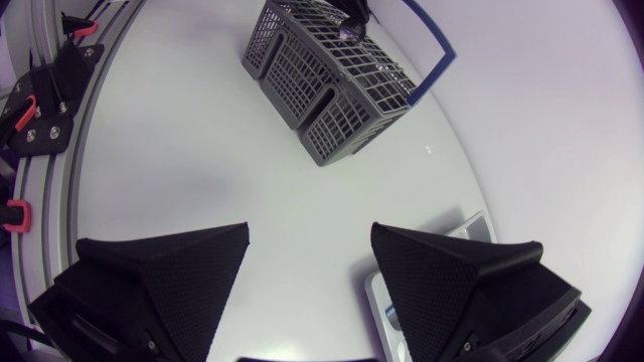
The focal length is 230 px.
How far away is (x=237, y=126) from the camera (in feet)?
0.869

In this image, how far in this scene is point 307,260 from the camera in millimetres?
230

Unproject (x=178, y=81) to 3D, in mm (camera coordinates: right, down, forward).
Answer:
(-177, -116, 249)

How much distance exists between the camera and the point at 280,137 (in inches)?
11.35

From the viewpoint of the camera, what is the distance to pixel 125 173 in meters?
0.173

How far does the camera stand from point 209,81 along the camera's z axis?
273 mm

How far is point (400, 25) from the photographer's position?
2.566ft

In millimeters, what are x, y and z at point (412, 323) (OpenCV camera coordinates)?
(37, 58, 65)

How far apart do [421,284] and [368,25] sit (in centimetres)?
93.7

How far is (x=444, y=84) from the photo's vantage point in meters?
0.676

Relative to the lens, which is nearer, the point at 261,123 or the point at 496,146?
the point at 261,123

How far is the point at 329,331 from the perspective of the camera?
20.1cm

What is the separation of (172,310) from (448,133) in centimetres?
74.4

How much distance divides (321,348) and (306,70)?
0.304 m

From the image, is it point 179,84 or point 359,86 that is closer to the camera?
point 359,86

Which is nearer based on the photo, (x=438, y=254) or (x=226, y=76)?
(x=438, y=254)

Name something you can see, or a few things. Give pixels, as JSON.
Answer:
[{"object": "single blue hoop handle", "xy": [447, 55]}]

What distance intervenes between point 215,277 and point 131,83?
0.931 ft
